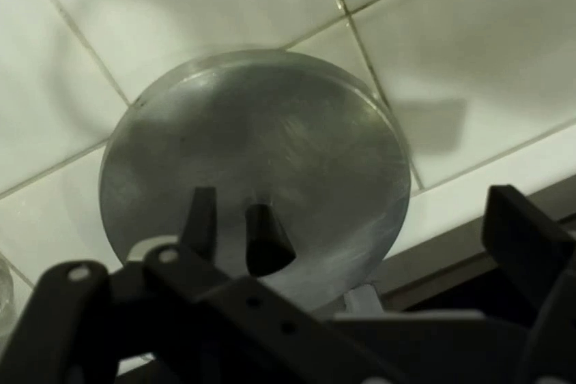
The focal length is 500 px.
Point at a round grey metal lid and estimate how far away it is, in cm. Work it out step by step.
Pixel: (258, 123)
Endpoints: (114, 130), (406, 208)
Span in pixels = √((406 - 114)² + (208 - 130)²) = 302 px
Real span ≈ 14.4 cm
Depth = focal length × real span / span in pixels = 500 × 14.4 / 302 = 23.8 cm
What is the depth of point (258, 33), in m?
0.226
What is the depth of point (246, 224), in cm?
24.2
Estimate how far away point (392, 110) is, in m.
0.251
